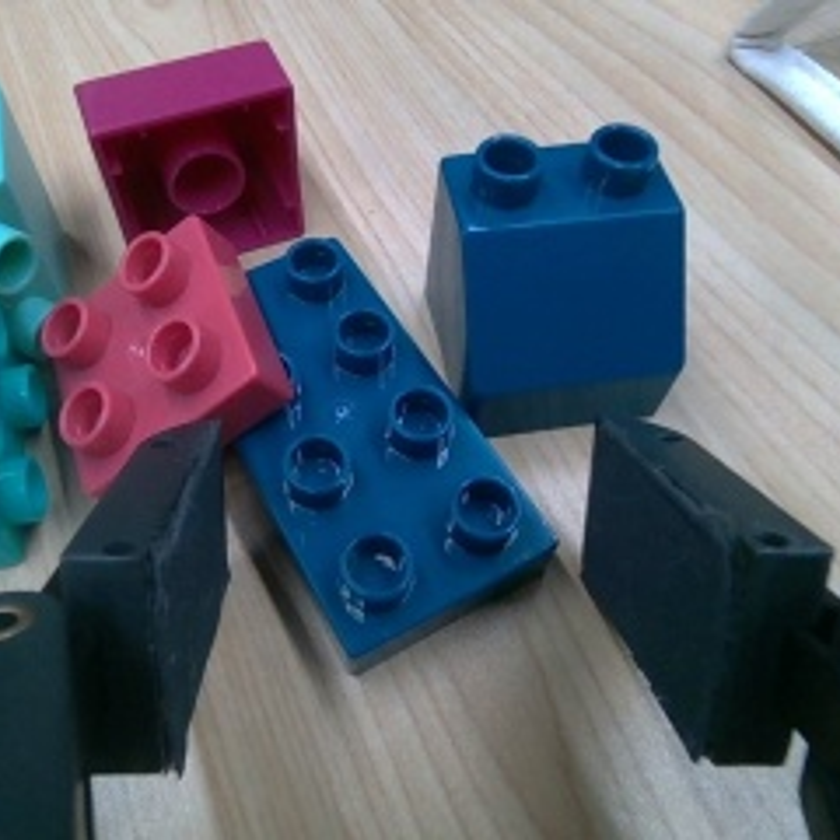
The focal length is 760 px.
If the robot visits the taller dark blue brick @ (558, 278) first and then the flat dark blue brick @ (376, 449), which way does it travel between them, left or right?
left
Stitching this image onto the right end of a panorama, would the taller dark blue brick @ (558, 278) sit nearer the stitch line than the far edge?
no
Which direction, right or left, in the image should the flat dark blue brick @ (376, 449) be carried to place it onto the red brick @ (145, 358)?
left
